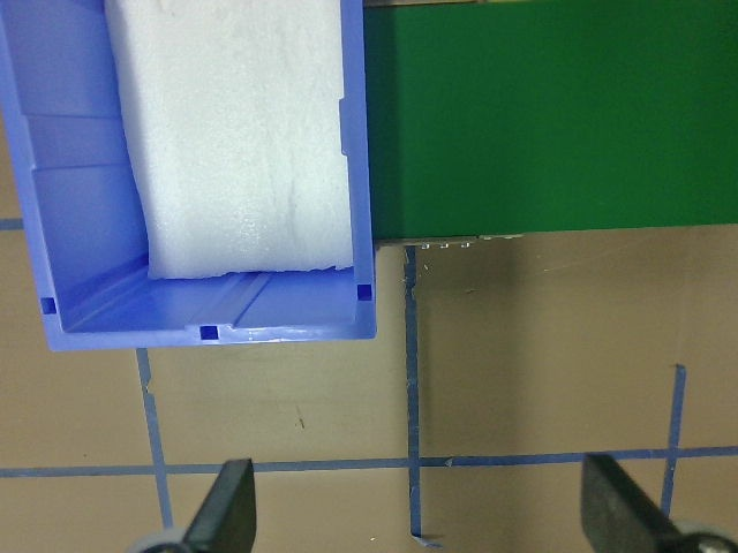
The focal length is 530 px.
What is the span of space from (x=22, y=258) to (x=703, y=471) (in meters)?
0.65

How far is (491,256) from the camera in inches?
17.79

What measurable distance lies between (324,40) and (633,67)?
0.683 ft

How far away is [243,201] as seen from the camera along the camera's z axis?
407 millimetres

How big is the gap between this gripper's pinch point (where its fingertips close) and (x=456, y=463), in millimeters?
368

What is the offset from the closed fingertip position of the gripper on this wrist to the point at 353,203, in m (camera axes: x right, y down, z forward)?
(-0.023, -0.100, 0.144)

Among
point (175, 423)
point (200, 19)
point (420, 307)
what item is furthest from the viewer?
point (175, 423)

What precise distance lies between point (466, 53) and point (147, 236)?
0.918ft

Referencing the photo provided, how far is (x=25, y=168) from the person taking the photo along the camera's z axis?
300 mm

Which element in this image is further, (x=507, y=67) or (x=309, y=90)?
(x=309, y=90)

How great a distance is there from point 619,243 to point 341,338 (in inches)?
10.54

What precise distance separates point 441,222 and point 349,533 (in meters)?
0.33

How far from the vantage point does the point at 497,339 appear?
0.47 metres

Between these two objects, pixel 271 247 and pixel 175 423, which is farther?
pixel 175 423

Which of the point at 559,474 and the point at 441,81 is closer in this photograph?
the point at 441,81

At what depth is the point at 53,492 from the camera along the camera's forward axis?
51.6cm

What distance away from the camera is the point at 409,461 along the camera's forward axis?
1.647 ft

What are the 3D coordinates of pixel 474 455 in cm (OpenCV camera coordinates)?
(9.6, 16.6, 50.0)

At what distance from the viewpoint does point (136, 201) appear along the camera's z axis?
0.41 metres

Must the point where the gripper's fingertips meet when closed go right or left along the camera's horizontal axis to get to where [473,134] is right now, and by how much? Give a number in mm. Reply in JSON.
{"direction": "right", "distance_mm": 55}

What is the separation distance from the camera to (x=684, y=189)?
36.4cm

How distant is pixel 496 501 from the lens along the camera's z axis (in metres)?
0.51

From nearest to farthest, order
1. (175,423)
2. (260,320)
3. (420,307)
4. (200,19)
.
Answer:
(260,320) → (200,19) → (420,307) → (175,423)

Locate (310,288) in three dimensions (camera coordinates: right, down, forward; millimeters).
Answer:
(-45, 7, 389)

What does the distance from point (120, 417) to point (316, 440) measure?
0.598 feet

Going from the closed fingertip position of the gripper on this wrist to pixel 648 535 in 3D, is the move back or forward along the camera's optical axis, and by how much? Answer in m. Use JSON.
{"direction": "back", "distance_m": 0.051}

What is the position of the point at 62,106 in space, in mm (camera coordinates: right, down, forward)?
(-191, -106, 329)
